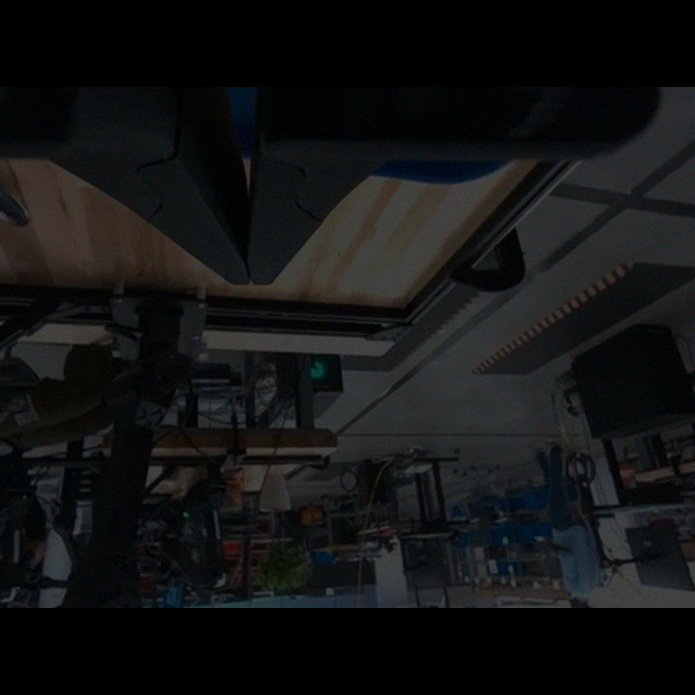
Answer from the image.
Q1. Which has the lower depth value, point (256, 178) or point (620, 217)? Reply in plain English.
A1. Point (256, 178) is nearer.

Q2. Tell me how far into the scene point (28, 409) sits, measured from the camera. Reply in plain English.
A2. That's 1.77 meters.

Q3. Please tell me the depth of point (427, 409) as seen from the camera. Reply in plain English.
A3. Approximately 4.35 meters.

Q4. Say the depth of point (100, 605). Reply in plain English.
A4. Depth: 0.49 meters.

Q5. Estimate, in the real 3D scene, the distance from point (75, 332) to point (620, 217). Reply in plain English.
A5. Looks like 2.11 meters.

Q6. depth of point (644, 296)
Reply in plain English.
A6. It's 2.82 meters away.

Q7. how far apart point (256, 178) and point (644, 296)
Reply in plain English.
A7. Roughly 3.18 meters in a straight line.

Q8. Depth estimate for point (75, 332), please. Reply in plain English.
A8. Estimated at 0.74 meters.

